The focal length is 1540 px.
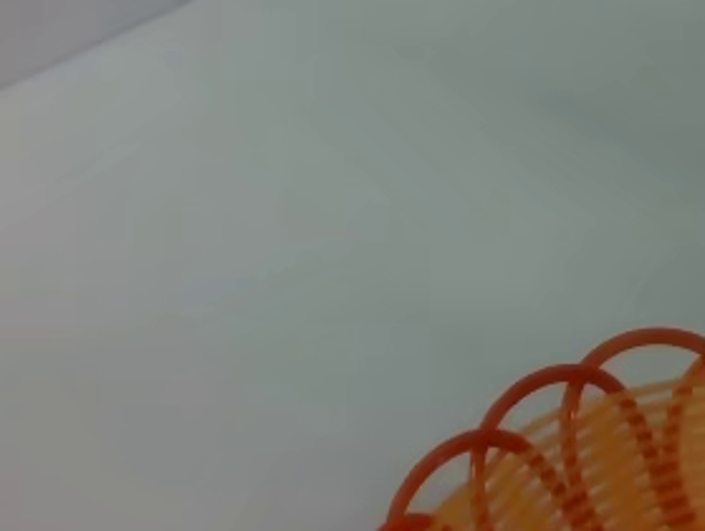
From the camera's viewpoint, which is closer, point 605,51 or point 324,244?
point 324,244

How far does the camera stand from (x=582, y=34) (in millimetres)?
551

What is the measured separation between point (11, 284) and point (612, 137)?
0.194 metres

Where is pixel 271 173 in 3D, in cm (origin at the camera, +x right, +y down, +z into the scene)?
(-2.4, -2.7, 45.8)

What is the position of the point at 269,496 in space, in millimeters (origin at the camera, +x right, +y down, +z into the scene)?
(-18, 51, 345)

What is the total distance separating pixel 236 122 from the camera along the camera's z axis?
48.2 cm

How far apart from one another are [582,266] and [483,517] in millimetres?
150

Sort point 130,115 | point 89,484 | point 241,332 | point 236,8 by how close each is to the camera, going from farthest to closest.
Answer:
point 236,8 > point 130,115 > point 241,332 > point 89,484

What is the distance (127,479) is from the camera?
0.348 m

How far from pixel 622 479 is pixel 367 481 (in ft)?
0.214

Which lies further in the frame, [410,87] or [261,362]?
[410,87]

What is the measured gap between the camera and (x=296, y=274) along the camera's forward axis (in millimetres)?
416

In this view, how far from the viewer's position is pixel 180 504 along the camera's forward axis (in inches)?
13.49

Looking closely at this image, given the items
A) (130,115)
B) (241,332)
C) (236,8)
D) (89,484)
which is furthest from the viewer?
(236,8)

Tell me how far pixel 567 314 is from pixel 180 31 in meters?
0.193

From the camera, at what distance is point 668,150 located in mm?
484

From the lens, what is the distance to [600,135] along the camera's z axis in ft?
1.604

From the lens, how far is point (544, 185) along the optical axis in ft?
1.514

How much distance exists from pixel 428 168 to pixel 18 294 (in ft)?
0.426

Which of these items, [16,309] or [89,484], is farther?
[16,309]

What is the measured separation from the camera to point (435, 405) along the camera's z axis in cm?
37.4

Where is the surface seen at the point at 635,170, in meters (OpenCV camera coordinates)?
(0.088, -0.029, 0.472)

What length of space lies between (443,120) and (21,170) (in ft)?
0.430
